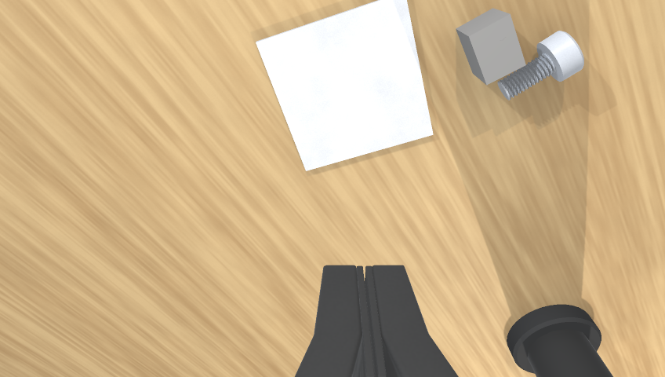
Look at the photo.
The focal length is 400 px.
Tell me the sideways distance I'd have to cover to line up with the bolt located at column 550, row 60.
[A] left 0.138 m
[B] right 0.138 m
[B] right 0.138 m
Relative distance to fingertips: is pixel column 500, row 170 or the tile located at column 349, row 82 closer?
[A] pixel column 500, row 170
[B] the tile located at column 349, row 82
[B] the tile located at column 349, row 82
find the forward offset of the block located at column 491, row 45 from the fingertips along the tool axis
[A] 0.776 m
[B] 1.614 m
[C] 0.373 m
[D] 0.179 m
[D] 0.179 m
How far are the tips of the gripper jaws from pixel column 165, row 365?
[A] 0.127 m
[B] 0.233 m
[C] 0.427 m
[C] 0.427 m
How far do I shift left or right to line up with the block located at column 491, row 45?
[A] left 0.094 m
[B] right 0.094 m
[B] right 0.094 m
